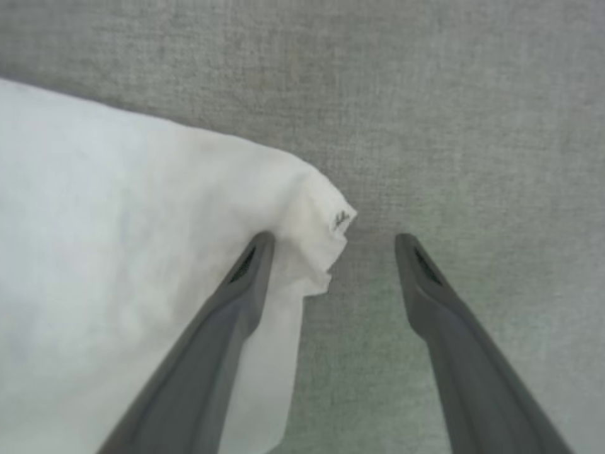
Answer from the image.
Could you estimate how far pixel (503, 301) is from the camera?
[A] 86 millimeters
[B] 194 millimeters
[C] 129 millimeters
[C] 129 millimeters
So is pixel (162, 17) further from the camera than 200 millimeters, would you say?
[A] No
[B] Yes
[A] No
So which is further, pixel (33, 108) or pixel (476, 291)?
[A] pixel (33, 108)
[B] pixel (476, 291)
[B] pixel (476, 291)
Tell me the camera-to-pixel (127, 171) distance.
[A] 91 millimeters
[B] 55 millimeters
[A] 91 millimeters
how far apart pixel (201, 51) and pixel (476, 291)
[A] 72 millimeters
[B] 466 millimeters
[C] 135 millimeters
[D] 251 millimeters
[C] 135 millimeters
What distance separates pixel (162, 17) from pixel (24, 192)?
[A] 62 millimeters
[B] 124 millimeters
[A] 62 millimeters
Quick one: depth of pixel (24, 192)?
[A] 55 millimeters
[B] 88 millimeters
[B] 88 millimeters
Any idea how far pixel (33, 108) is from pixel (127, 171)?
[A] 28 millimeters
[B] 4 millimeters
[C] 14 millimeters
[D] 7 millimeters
[A] 28 millimeters
